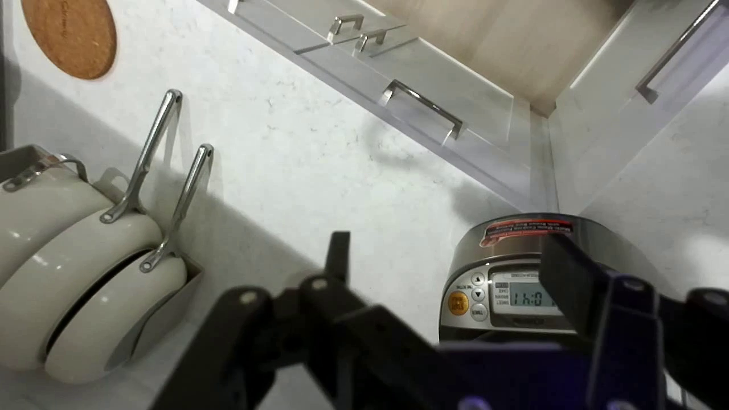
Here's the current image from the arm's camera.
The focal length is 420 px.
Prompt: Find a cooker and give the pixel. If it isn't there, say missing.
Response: (495,245)

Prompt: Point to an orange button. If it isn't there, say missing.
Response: (458,302)

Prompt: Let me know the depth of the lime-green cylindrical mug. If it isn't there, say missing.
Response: missing

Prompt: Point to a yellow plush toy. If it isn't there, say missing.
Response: missing

